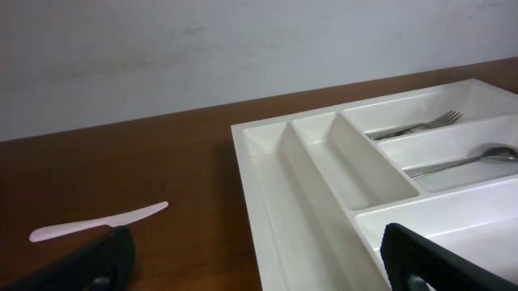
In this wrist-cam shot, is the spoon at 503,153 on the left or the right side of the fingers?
right

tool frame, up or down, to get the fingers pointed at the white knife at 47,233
down

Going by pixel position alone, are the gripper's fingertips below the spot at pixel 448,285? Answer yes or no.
no

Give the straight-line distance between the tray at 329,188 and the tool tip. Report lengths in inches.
7.8 in

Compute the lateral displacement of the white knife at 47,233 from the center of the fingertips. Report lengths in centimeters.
left: 27.6 cm

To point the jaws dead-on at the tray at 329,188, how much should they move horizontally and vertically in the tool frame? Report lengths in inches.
right: 2.9 in / down: 3.6 in

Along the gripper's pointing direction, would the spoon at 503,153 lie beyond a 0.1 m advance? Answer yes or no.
yes

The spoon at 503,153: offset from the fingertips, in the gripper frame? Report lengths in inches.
right: 12.8 in / down: 3.5 in / forward: 9.4 in

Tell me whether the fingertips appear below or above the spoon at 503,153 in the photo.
below

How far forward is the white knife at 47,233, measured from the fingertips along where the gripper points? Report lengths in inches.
7.1 in

